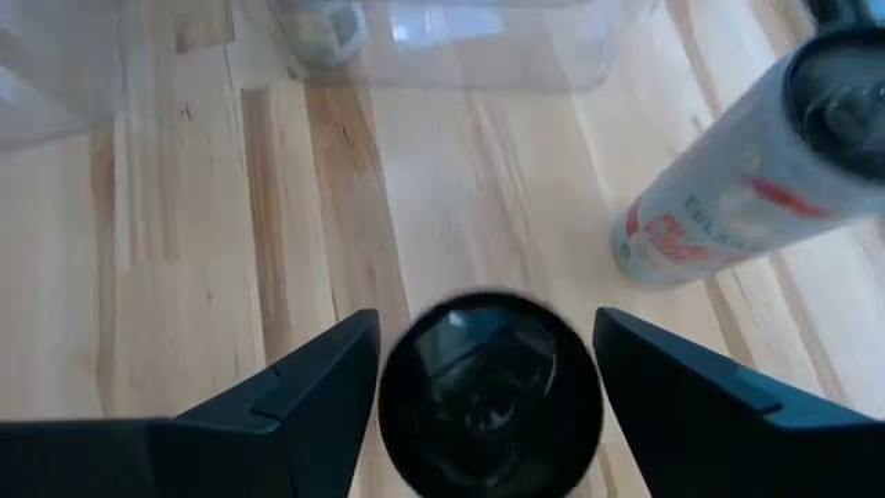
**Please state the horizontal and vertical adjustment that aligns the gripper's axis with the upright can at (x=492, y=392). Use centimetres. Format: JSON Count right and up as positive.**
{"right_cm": -0.1, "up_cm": -1.3}

